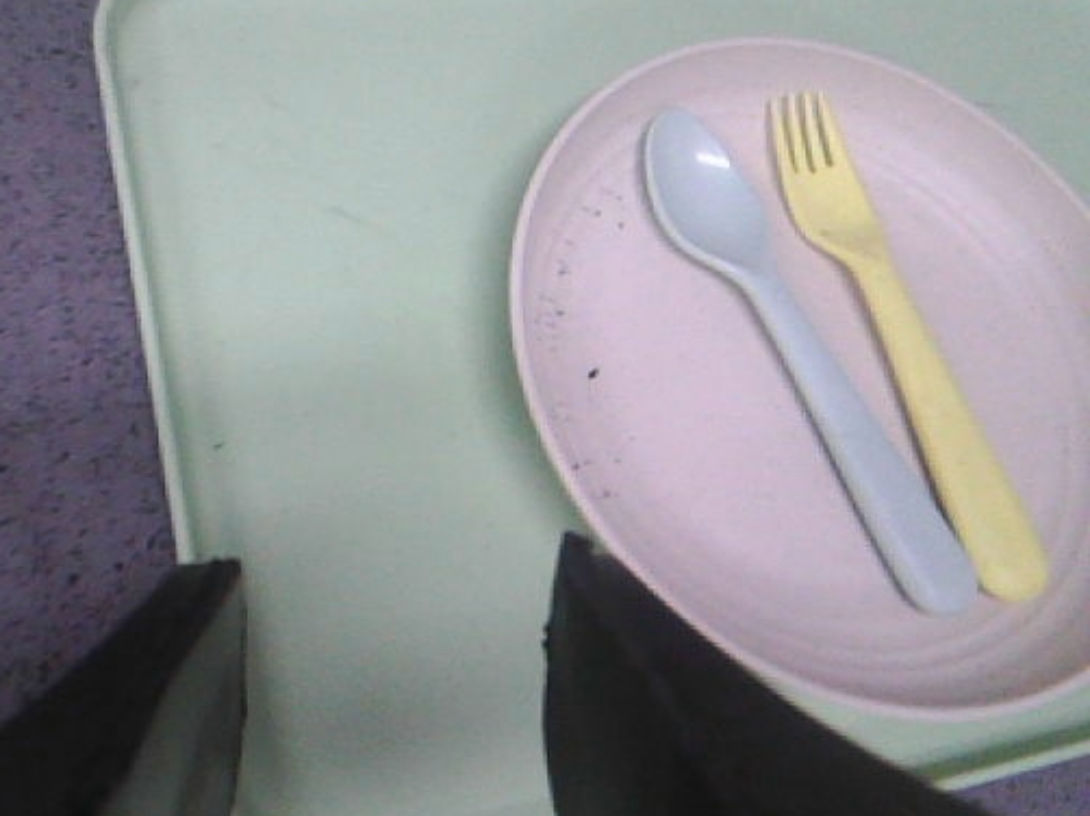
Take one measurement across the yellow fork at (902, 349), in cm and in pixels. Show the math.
Actual size ≈ 16.0 cm
Endpoints: (780, 97), (1024, 599)
Size in the image = √((1024 − 780)² + (599 − 97)²) = 558 px
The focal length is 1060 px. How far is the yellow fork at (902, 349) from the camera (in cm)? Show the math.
Depth = focal length × actual size / size in the image = 1060 × 16.0 / 558 = 30.4 cm
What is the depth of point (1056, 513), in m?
0.31
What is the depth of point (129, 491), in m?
0.26
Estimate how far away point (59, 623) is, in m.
0.25
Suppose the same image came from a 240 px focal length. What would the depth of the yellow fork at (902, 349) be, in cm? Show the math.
Depth = focal length × actual size / size in the image = 240 × 16.0 / 558 = 6.9 cm
